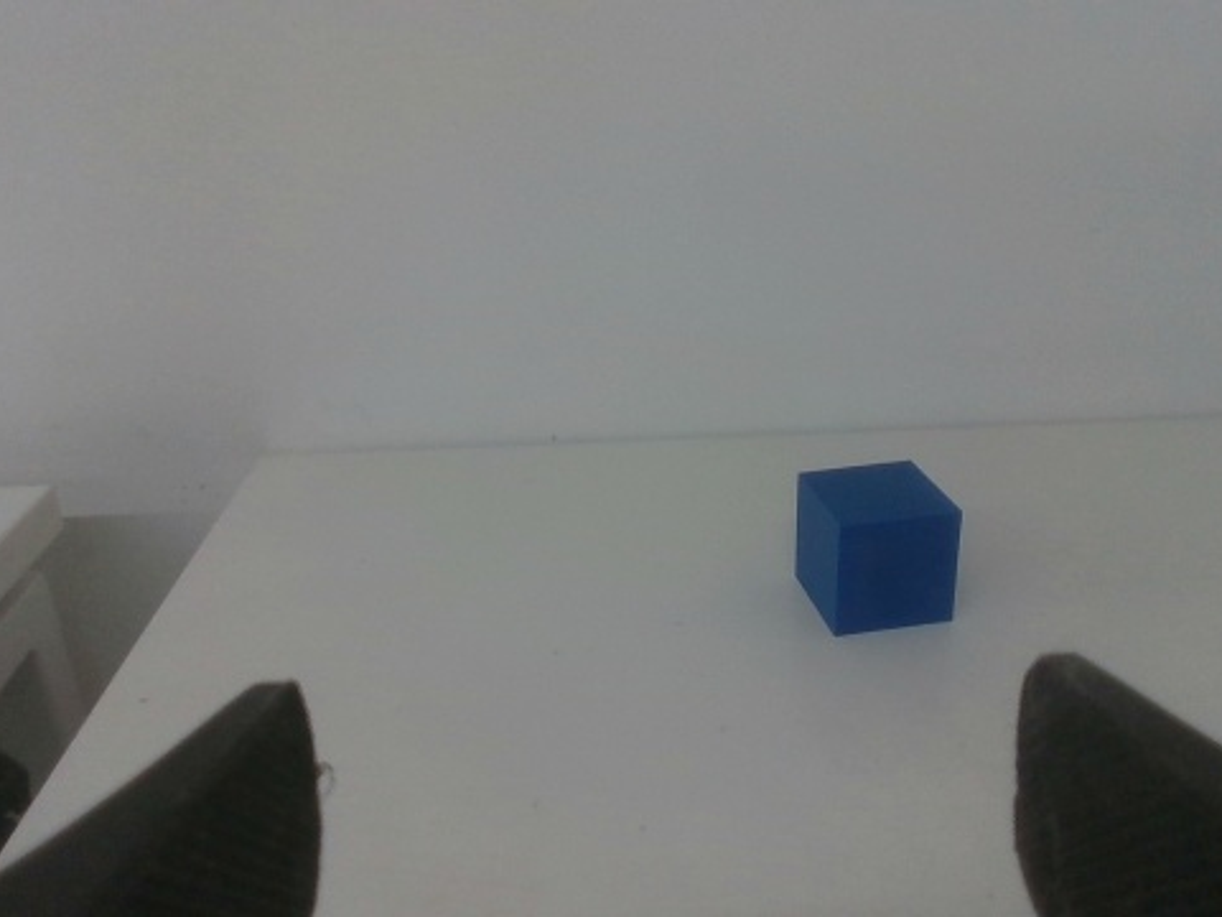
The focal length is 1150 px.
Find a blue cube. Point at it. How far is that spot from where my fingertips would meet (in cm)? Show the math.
Where the fingertips would meet: at (676, 759), depth ≈ 11.9 cm
Blue cube: at (874, 546), depth ≈ 44.9 cm
Ahead = object depth - fingertip depth = 44.9 - 11.9 = 33.0 cm
Right of the fingertips ≈ 8.8 cm
Down from the fingertips ≈ 0.3 cm
Total distance = sqrt(ahead^2 + right^2 + down^2) = sqrt(33.0^2 + 8.8^2 + 0.3^2) = 34.2 cm
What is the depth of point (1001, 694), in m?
0.429
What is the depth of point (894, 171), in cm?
59.0
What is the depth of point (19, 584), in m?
0.602
